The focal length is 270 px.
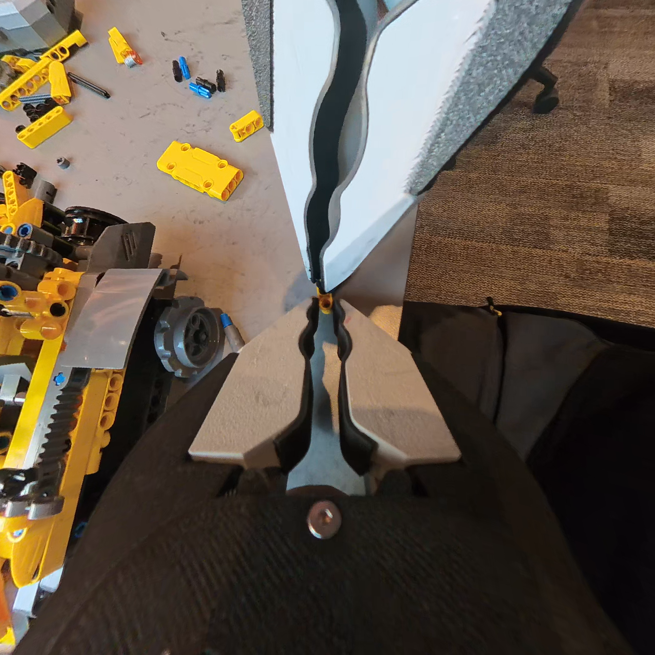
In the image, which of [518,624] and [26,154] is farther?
[26,154]

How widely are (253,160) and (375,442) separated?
0.640ft

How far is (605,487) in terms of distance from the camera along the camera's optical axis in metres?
0.156

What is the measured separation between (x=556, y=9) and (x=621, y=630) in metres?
0.225

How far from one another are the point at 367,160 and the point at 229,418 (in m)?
0.088

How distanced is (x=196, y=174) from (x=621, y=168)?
1.287 m

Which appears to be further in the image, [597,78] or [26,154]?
[597,78]

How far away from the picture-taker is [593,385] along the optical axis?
0.679 feet

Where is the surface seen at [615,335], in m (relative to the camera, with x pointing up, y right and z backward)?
(-0.010, 0.340, -0.325)

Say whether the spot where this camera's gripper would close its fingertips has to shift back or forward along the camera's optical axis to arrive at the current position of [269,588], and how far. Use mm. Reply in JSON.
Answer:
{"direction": "back", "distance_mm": 110}

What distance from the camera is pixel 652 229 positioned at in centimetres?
81.3

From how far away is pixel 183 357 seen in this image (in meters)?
0.125

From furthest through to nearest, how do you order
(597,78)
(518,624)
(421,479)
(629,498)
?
1. (597,78)
2. (629,498)
3. (421,479)
4. (518,624)

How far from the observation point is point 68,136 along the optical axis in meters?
0.211

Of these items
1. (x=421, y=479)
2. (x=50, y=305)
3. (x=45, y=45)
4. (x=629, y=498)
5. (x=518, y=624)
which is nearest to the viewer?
(x=518, y=624)

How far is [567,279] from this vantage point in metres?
0.809

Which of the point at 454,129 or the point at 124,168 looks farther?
the point at 124,168

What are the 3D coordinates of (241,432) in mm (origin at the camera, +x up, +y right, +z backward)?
(-27, -22, -69)

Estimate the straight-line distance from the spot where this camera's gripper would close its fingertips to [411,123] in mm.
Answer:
90

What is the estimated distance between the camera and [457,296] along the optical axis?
32.91 inches

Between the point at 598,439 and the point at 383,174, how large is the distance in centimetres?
21.6

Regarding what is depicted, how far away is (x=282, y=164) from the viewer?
0.354 feet

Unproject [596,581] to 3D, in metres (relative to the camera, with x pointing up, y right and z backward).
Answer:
(-0.127, 0.134, -0.137)

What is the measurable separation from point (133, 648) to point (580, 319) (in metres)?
0.468

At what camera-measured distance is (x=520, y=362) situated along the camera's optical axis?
229 mm

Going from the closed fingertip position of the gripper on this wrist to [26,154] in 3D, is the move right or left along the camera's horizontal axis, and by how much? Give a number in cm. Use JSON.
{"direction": "left", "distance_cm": 23.1}

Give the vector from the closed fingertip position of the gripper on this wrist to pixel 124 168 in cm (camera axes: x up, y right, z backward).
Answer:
(9.9, -14.6, -4.5)
